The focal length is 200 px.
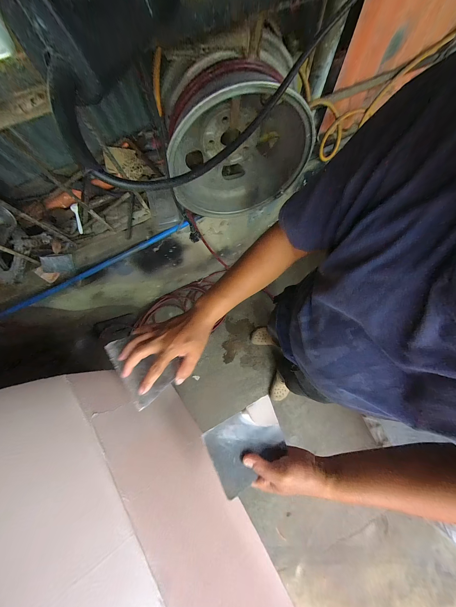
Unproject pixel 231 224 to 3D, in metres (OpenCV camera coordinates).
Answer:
(0.017, -0.378, 0.981)

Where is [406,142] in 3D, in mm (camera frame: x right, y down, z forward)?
(158, -143, 181)

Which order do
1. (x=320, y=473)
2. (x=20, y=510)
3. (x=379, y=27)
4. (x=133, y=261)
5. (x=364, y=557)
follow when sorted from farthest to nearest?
(x=364, y=557), (x=133, y=261), (x=379, y=27), (x=320, y=473), (x=20, y=510)

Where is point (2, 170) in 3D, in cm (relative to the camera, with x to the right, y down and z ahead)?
(-73.7, -43.5, 66.8)

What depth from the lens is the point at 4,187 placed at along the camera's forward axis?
0.696m

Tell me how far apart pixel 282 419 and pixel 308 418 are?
17.8 cm

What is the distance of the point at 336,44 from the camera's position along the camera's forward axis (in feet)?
1.843

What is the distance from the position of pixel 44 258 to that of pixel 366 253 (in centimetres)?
96.7

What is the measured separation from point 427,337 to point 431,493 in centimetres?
25.8

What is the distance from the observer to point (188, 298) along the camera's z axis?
1.512 meters

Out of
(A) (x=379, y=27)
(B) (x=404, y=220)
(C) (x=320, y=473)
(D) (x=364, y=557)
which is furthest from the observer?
(D) (x=364, y=557)

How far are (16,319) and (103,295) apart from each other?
21.02 inches

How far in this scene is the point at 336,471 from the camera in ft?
1.081

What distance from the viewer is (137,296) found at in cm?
132.1

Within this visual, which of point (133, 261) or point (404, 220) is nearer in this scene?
point (404, 220)

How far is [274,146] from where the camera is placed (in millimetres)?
651

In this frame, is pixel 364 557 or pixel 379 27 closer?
pixel 379 27

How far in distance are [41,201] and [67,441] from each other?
0.873 meters

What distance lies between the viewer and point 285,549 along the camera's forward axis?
4.577 feet

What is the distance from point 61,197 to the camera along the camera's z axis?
0.774m

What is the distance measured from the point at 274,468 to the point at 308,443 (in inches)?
51.82

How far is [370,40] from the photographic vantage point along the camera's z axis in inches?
22.67

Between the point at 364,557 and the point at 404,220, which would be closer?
the point at 404,220
